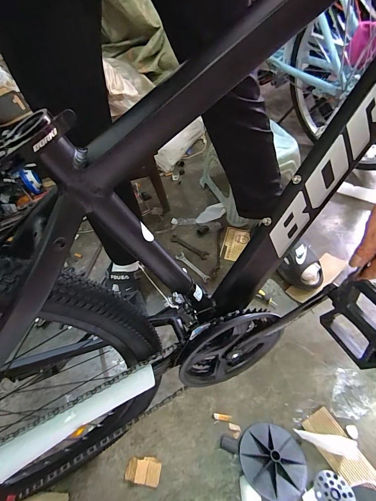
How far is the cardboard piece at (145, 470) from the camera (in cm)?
58.7
